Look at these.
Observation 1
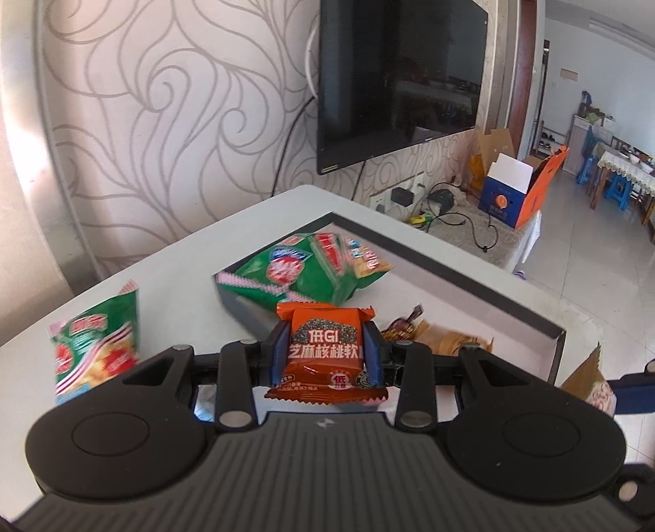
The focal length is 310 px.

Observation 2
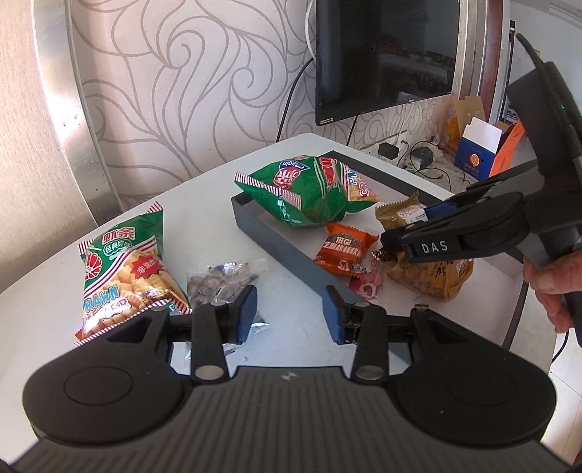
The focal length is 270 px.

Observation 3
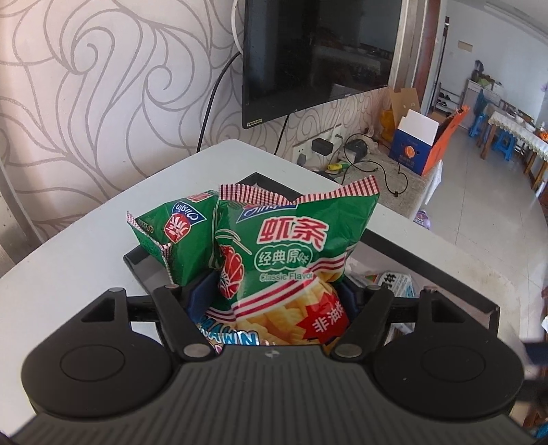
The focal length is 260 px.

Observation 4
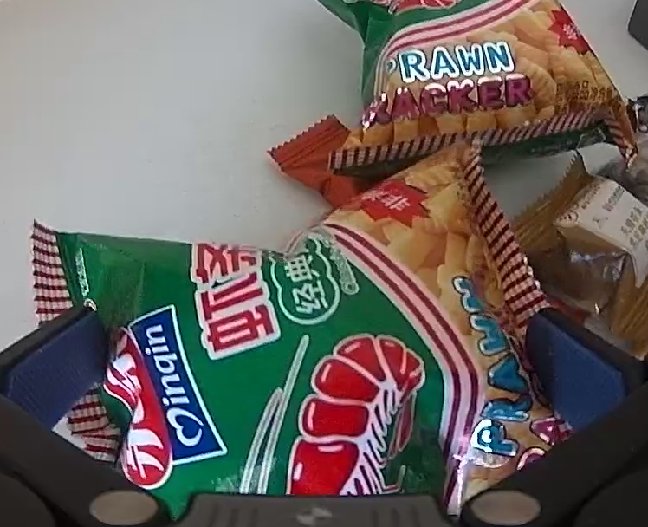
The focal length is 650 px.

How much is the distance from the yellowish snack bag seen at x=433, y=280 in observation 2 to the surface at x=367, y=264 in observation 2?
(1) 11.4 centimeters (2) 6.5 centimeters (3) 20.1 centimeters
2

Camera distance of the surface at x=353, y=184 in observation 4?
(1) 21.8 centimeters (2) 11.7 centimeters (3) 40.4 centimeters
1

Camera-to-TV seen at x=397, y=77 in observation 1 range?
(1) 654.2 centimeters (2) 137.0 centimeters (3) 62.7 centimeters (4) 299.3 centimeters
3

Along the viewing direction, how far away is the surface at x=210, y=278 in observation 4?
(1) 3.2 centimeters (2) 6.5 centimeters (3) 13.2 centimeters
3

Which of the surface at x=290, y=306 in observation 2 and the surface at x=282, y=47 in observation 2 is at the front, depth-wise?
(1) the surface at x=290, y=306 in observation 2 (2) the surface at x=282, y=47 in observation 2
1

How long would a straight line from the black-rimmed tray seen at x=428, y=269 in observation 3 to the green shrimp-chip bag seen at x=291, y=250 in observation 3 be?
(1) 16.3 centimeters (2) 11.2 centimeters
1

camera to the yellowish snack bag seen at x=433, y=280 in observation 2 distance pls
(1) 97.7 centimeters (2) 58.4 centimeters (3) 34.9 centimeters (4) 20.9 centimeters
4

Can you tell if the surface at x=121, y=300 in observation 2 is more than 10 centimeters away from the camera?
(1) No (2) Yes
2

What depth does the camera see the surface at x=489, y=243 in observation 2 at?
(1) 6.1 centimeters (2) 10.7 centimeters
2

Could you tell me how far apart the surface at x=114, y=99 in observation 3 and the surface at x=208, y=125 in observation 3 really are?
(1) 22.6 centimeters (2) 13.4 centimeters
1

